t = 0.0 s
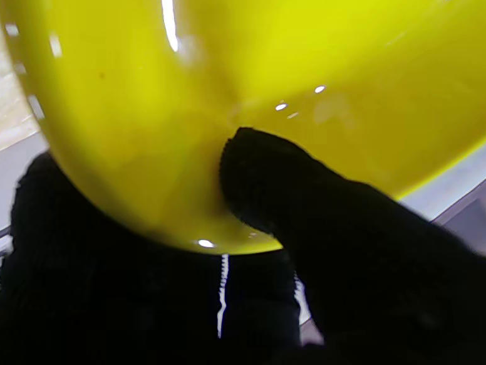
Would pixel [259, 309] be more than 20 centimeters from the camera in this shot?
No
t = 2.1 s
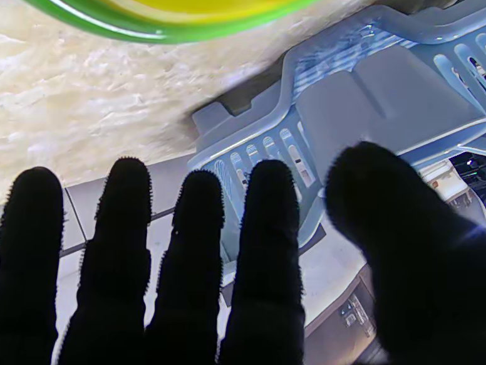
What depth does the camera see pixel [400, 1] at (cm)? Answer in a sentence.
Along the camera's viewing axis, pixel [400, 1] is 38.6 centimeters out.
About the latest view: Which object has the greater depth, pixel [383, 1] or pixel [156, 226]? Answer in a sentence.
As for pixel [383, 1] and pixel [156, 226], the farther away is pixel [156, 226].
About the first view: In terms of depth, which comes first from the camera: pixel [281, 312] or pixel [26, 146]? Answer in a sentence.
The nearer to the camera, of pixel [281, 312] and pixel [26, 146], is pixel [281, 312].
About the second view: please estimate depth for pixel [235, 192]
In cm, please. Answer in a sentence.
From the lens, pixel [235, 192] is about 40.8 centimeters away.
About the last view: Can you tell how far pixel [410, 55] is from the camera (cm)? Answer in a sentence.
From the lens, pixel [410, 55] is about 33.3 centimeters away.
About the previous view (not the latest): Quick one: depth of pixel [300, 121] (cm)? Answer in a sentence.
Pixel [300, 121] lies at roughly 14.2 centimeters from the camera.
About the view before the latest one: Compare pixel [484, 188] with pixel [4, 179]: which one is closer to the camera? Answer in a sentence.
Between pixel [4, 179] and pixel [484, 188], the nearer to the camera turns out to be pixel [4, 179].
